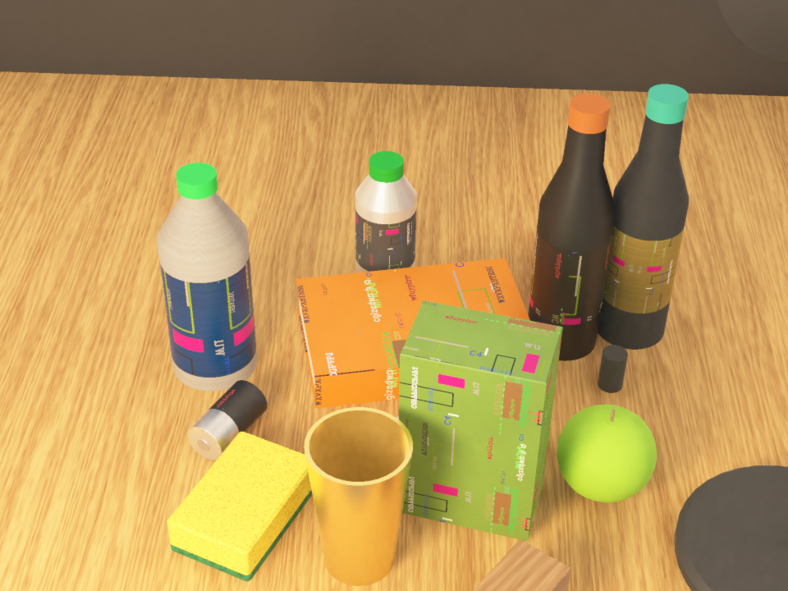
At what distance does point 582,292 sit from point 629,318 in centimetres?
6.3

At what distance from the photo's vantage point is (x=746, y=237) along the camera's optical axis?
48.34 inches

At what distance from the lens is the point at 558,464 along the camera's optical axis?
96.3cm

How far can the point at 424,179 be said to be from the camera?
4.256ft

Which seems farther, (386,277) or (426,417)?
(386,277)

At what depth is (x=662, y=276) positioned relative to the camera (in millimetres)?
1055

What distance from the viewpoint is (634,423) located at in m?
0.941

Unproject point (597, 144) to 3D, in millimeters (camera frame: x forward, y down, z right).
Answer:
(974, -114, 153)

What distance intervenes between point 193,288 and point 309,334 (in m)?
0.117

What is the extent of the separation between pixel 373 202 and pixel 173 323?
206 mm

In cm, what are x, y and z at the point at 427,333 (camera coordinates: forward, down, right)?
(87.5, 2.6, 2.2)

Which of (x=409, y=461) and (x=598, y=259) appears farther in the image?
(x=598, y=259)

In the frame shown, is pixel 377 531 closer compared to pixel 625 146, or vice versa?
pixel 377 531

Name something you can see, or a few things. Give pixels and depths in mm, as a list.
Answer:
- bottle (385, 216): 1112 mm
- cup (359, 507): 840 mm

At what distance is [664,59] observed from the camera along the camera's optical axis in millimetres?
1410

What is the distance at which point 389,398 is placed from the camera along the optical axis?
1.048 metres

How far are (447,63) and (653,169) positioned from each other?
0.472 metres

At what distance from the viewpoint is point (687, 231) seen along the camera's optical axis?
1234 millimetres
